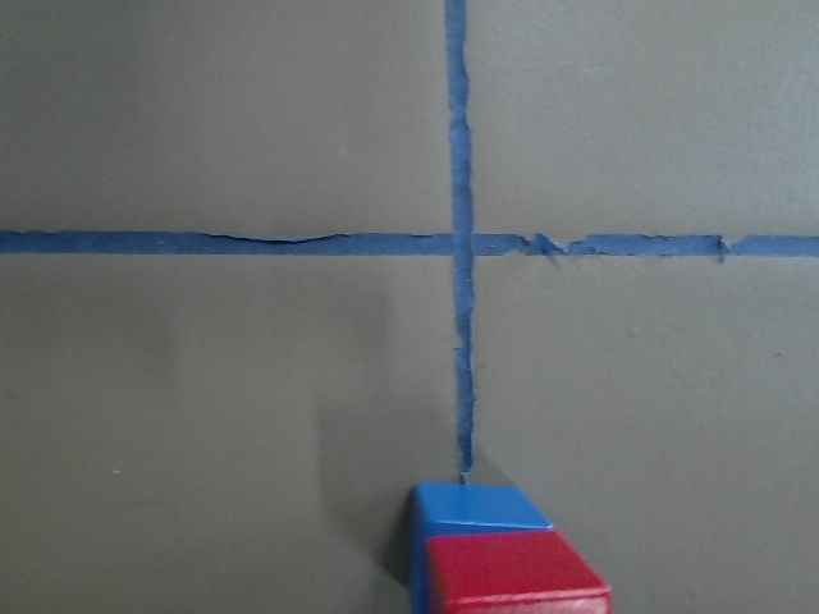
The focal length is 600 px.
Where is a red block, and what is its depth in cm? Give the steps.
Location: (530, 572)
Endpoints: (430, 572), (595, 572)
Span in pixels = 595 - 430 = 165 px
Real span ≈ 5.4 cm
Distance from the camera = focal length · real span / span in pixels = 600 · 5.4 / 165 = 19.6 cm
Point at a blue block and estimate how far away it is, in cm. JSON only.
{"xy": [444, 508], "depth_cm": 24.0}
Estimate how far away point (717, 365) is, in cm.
28.7
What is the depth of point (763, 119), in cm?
29.0
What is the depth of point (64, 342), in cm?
26.1
